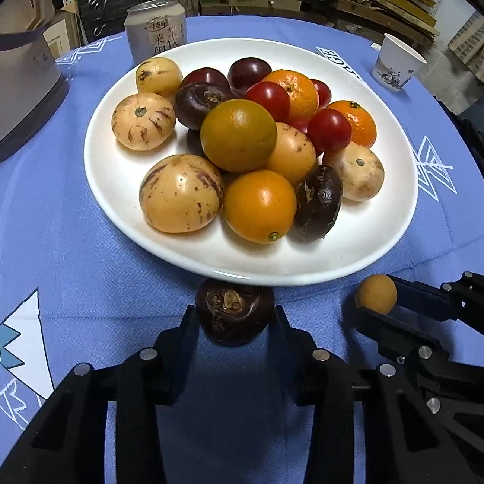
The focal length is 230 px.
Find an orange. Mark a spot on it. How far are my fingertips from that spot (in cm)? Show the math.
Where the fingertips would meet: at (235, 313), depth ≈ 13.1 cm
Orange: at (259, 207), depth ≈ 10.2 cm
Forward = object depth − fingertip depth = 10.2 − 13.1 = -2.9 cm
Right of the fingertips ≈ 1.1 cm
Down from the fingertips ≈ -5.6 cm
Straight-line distance = √(forward² + right² + down²) = √((-2.9)² + 1.1² + (-5.6)²) = 6.4 cm
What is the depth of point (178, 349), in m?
0.083
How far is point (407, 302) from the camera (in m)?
0.112
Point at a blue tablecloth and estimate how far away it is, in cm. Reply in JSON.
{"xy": [48, 231], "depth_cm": 13.3}
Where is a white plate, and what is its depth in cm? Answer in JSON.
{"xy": [376, 238], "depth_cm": 11.8}
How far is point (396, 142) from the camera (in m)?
0.145
